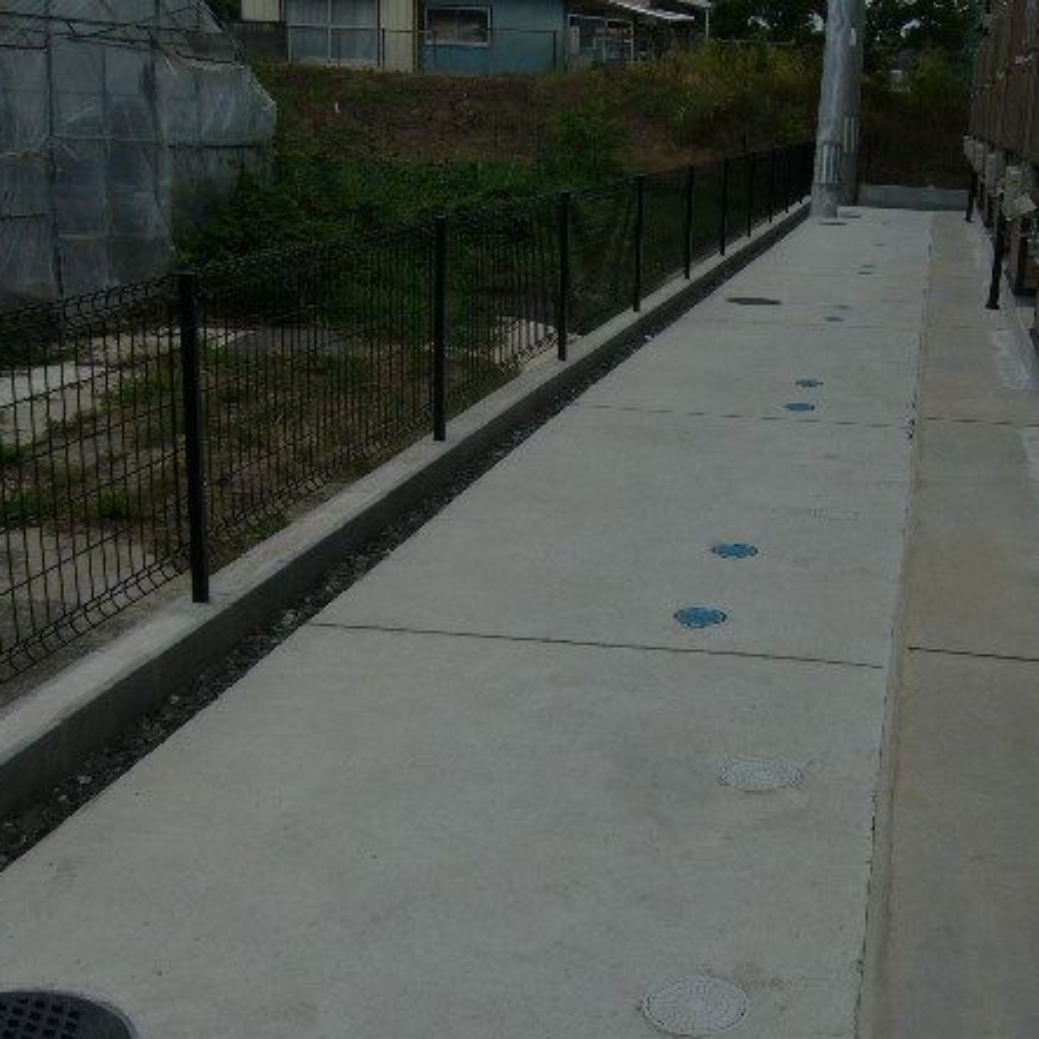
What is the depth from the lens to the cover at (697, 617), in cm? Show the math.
Edge pixels: (673, 617), (728, 617)
True size parallel to the image plane ≈ 16.2 cm
Size in pixels = 728 - 673 = 55 px
Focal length ≈ 1520 px
Depth = focal length * true size / size in pixels = 1520 * 16.2 / 55 = 447.7 cm
